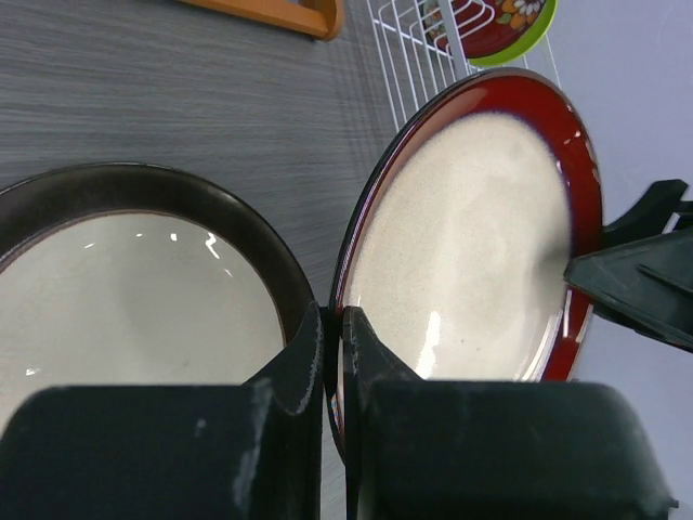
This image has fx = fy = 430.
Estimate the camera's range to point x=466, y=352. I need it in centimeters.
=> 20.6cm
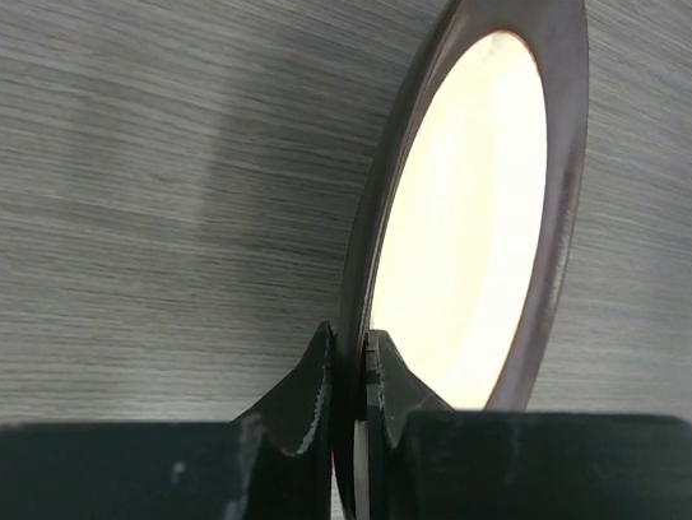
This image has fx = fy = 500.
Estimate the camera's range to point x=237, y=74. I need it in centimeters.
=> 20.5cm
